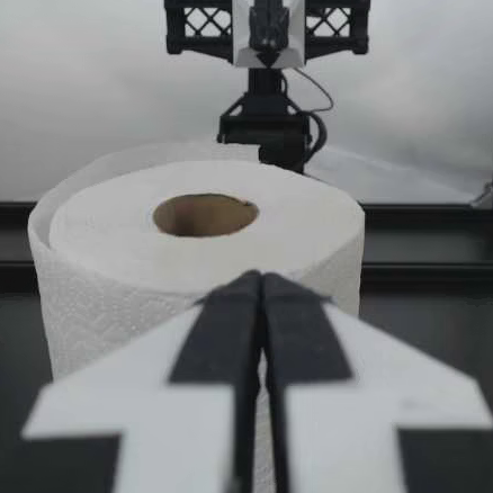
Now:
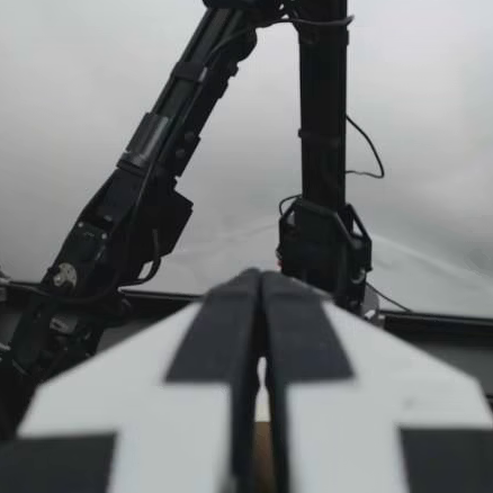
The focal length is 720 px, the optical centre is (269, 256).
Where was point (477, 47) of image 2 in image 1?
out of view
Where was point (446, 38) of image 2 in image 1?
out of view
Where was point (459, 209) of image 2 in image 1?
[390, 105]
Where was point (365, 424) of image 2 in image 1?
on the gripper
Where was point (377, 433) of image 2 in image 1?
on the gripper
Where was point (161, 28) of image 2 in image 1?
out of view
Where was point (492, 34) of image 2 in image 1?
out of view
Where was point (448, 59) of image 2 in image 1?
out of view
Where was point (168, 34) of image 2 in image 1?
out of view
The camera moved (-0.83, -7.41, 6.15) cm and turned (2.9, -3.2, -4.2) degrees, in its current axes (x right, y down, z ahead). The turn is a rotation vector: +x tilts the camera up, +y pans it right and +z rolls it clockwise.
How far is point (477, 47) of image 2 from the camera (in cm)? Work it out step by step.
Same point in image 1: out of view, so can't triangulate
Depth ≈ 72.5 cm
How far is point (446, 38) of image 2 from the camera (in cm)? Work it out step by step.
Same point in image 1: out of view, so can't triangulate
Depth ≈ 72.1 cm
